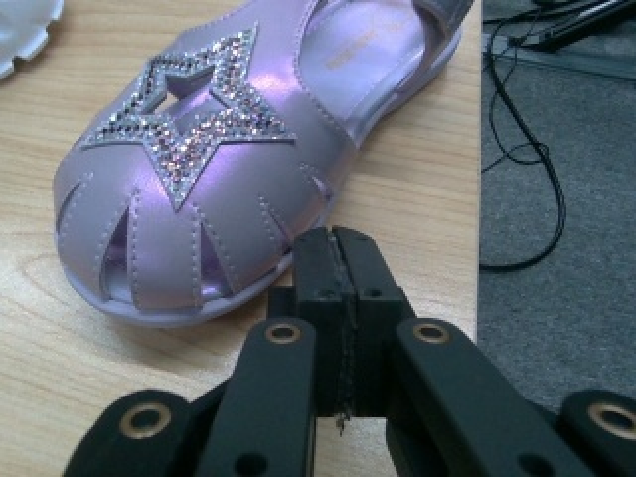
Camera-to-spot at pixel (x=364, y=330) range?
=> About 0.077 metres.
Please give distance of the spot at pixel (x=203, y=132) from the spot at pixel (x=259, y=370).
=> About 0.065 metres.
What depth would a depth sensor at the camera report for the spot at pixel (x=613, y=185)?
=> About 0.952 metres.
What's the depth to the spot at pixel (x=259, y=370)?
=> About 0.062 metres.
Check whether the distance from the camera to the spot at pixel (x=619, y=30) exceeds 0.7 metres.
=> Yes.
